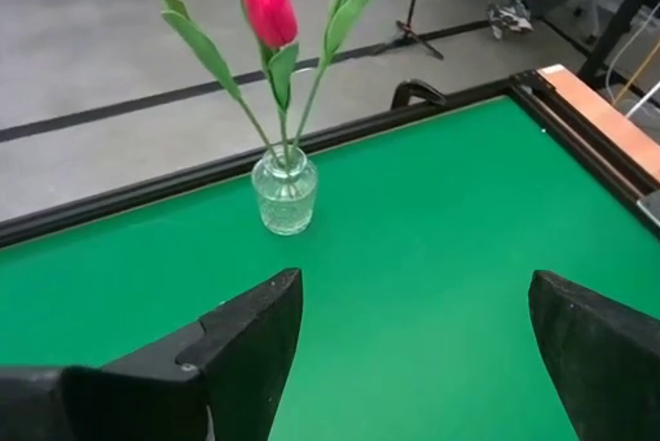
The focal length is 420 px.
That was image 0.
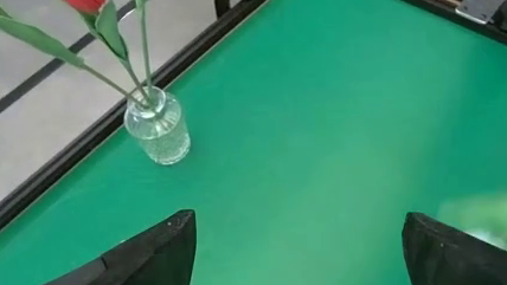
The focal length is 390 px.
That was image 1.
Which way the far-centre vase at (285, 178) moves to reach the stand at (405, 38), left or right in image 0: right.
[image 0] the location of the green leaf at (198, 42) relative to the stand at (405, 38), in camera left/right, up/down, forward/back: 34.9 cm to the left, 85.7 cm down and 200.4 cm back
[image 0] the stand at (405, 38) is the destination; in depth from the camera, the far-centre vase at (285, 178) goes farther
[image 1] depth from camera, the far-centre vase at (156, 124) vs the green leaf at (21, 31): farther
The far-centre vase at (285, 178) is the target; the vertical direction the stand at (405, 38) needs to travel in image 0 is down.
